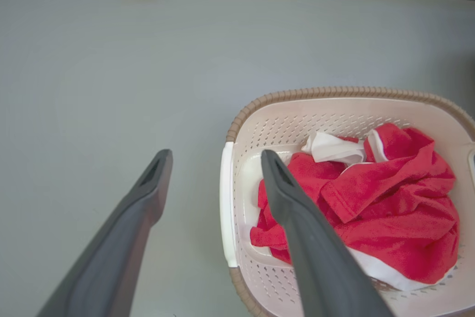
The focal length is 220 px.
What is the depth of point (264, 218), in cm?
31.6
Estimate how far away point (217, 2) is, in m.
0.443
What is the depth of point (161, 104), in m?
0.384
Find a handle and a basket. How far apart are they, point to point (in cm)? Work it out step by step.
Handle: at (226, 202), depth ≈ 18.9 cm
Basket: at (282, 124), depth ≈ 29.0 cm
Offset in the image plane ≈ 11.0 cm
Depth offset = 29.0 − 18.9 = 10.1 cm
Distance = √(offset in the image plane² + depth offset²) = √(11.0² + 10.1²) = 14.9 cm
